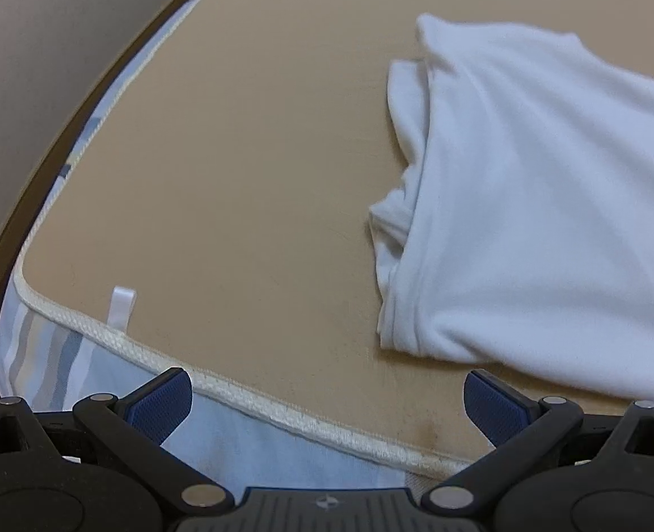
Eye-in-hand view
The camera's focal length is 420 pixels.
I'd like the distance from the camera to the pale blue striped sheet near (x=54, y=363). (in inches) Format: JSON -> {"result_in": 10.8}
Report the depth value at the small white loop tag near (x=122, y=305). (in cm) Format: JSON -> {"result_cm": 27.6}
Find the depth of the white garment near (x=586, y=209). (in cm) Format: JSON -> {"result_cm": 22.1}
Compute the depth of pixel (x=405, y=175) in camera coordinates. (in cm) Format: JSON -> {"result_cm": 24.9}
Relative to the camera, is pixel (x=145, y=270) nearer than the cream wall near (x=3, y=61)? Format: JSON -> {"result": true}
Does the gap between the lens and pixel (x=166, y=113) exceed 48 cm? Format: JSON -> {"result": false}
